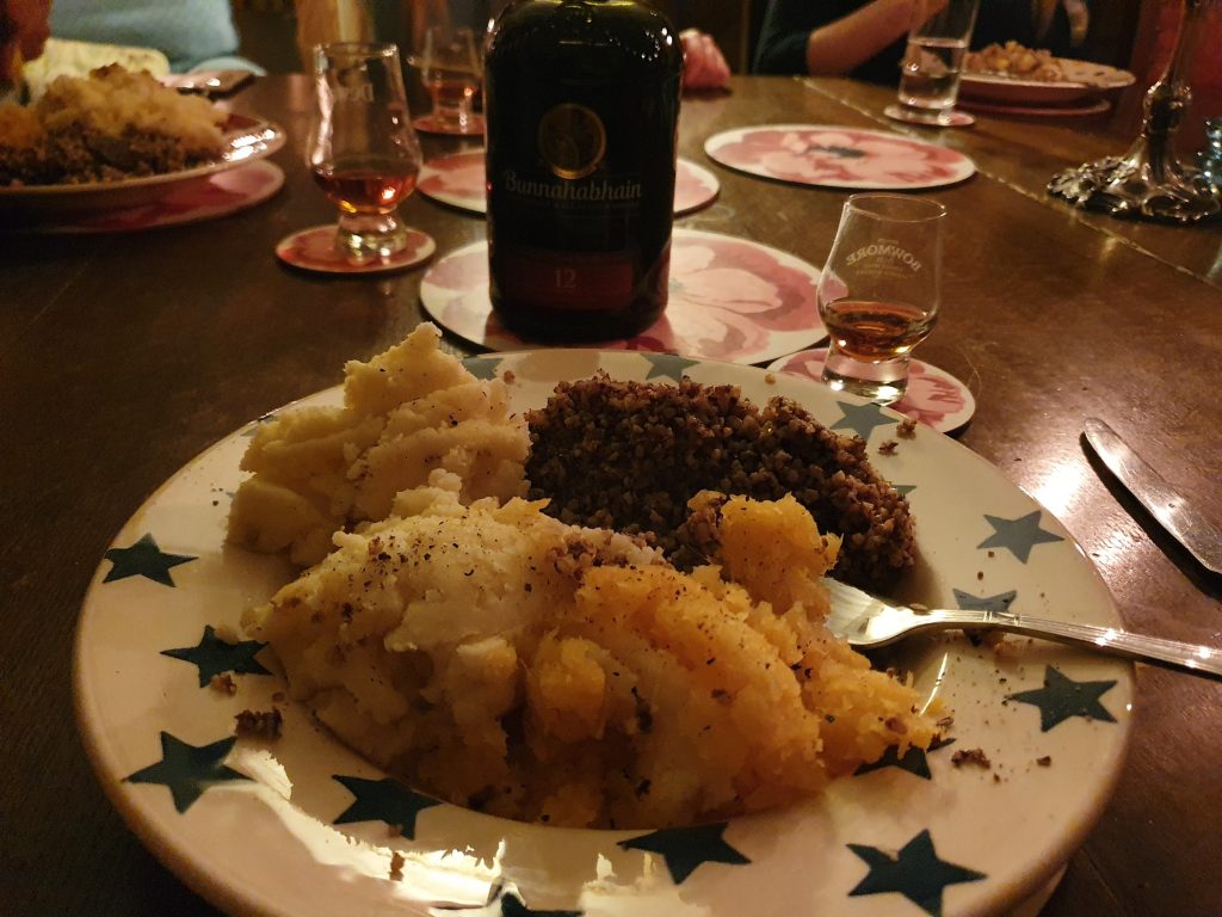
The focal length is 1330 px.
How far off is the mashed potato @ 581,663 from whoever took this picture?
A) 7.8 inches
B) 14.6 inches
B)
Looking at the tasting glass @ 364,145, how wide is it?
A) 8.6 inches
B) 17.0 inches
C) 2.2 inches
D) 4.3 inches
C)
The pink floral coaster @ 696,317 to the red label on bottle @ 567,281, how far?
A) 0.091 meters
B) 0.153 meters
A)
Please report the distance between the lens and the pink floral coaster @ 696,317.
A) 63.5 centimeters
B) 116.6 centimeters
A)
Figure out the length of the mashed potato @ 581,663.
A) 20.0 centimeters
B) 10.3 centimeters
A)
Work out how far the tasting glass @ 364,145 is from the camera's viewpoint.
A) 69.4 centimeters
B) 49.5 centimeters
A)
